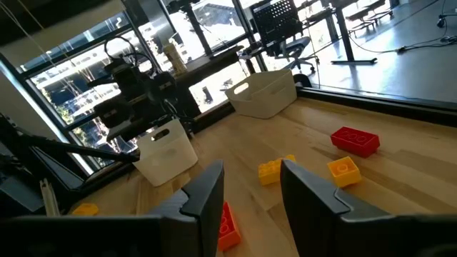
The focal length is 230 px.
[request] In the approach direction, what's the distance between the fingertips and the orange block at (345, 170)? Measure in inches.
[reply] I'd say 6.7 inches.
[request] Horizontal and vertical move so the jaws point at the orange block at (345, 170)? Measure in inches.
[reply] You'd go 5.4 inches to the right and 4.0 inches down.
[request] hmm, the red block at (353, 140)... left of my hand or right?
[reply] It's right for the red block at (353, 140).
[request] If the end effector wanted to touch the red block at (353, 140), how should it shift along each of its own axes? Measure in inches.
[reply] The fingertips will meet the red block at (353, 140) after a gripper-frame move of 6.7 inches to the right, 3.2 inches down and 8.9 inches forward.
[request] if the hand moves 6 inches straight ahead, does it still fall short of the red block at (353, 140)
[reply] Yes
